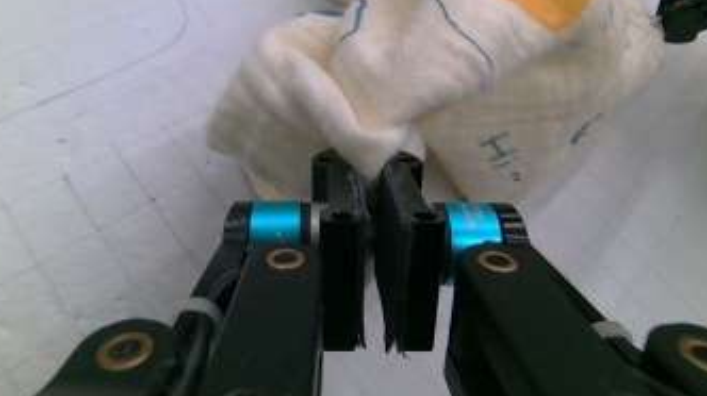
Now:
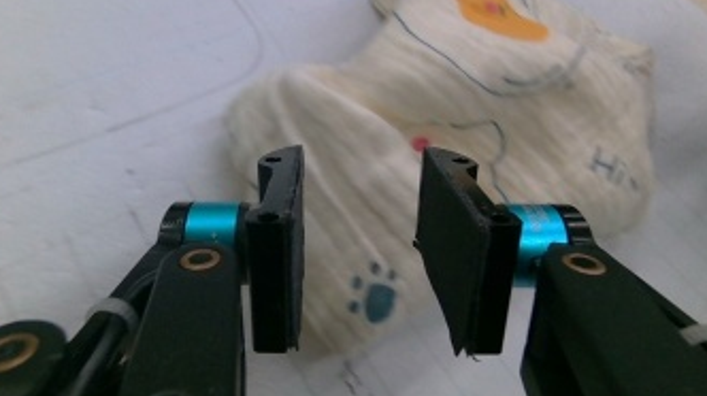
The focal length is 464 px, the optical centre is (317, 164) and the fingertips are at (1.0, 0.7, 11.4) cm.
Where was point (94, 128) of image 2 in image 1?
[24, 103]
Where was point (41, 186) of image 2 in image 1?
out of view
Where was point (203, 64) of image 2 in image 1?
[129, 37]
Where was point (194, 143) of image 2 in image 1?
[123, 111]
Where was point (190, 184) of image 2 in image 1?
[120, 148]
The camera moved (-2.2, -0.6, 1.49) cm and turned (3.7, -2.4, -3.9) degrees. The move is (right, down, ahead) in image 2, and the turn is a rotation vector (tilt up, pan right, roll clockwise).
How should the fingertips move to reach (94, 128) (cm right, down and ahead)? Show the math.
Match in image 1: (24, 103)
Lens distortion: small
With the camera's turn undone = (24, 103) rotated by (-3.7, 2.4, 3.9) degrees = (56, 116)
Shift in x = 56 - 94 = -38 px
Pixels from centre = 56 - 317 = -261 px
Depth = (focal length * move right - pixels from centre * move ahead) / shift = (464 * (-2.2) - (-261) * 1.49) / (-38) = (-1020.8 - (-388.89)) / (-38) = -631.91 / (-38) = 16.6 cm
Right of the camera = (x - centre x) * depth / focal length = (94 - 317) * 16.6 / 464 = -8.0 cm
Down from the camera = (y - centre y) * depth / focal length = (128 - 164) * 16.6 / 464 = -1.3 cm
Offset = (right, down, depth) - fingertips = (-8.0, -1.3, 16.6) - (1.0, 0.7, 11.4) = (-9.0, -2.0, 5.2) cm
Between the fingers? no
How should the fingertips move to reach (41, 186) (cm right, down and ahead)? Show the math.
Match in image 1: out of view, so can't triangulate
Estimated depth ~ 14.4 cm
Right of the camera = (x - centre x) * depth / focal length = (41 - 317) * 14.4 / 464 = -8.6 cm
Down from the camera = (y - centre y) * depth / focal length = (186 - 164) * 14.4 / 464 = 0.7 cm
Offset = (right, down, depth) - fingertips = (-8.6, 0.7, 14.4) - (1.0, 0.7, 11.4) = (-9.6, 0.0, 3.0) cm
Between the fingers? no
